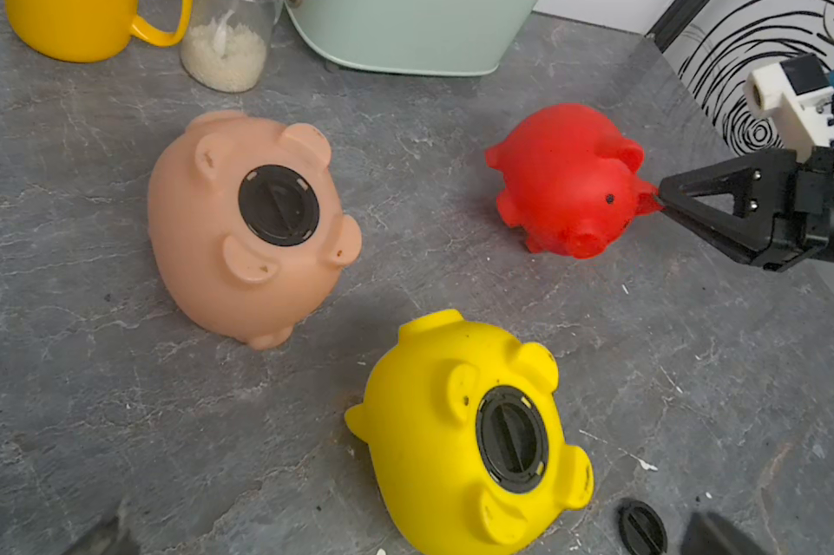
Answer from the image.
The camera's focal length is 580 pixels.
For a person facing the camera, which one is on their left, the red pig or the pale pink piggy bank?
The red pig

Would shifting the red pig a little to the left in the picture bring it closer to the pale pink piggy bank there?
Yes

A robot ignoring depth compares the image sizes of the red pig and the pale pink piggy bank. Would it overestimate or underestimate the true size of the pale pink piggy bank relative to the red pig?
Overestimate

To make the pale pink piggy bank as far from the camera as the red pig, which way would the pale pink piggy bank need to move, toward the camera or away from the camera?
Away from the camera

